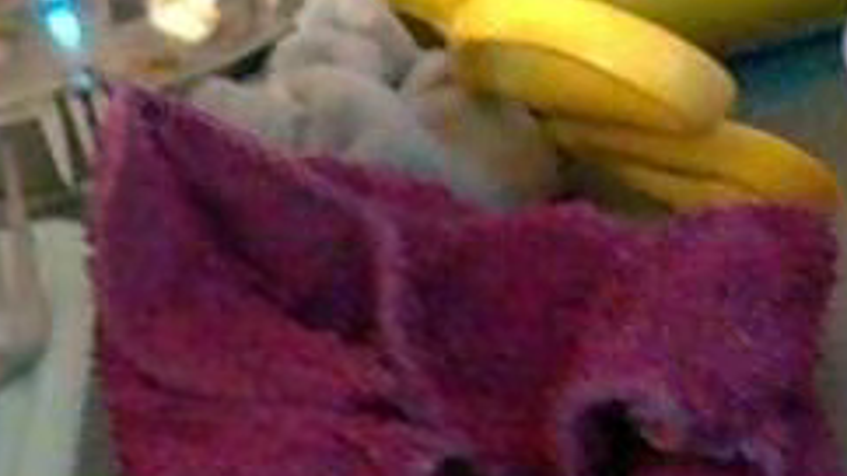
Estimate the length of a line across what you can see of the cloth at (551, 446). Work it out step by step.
Physical span ~ 9.7 cm
Opposite edges: (112, 458), (833, 439)
Span in pixels = sqrt((833 - 112)**2 + (458 - 439)**2) = 721 px
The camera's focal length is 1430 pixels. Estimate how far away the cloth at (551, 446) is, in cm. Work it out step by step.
Distance from the camera = focal length * physical span / span in pixels = 1430 * 9.7 / 721 = 19.2 cm
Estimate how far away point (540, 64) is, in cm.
24.1
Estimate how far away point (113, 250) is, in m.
0.207
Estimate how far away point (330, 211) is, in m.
0.212
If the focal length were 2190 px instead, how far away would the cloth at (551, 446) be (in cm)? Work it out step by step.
Distance from the camera = focal length * physical span / span in pixels = 2190 * 9.7 / 721 = 29.5 cm
